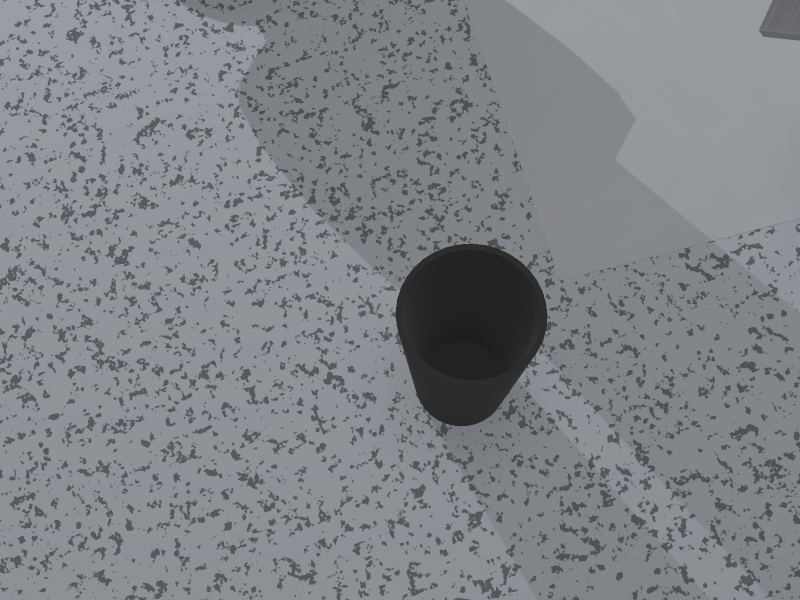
depth reading for the cup seen at (469,329): 71.1 cm
point-to-point distance the surface at (716,589)–the cup seen at (469,329): 18.2 cm
measured distance the surface at (209,381) to the surface at (456,302): 14.2 cm
measured depth of the surface at (440,362): 72.2 cm
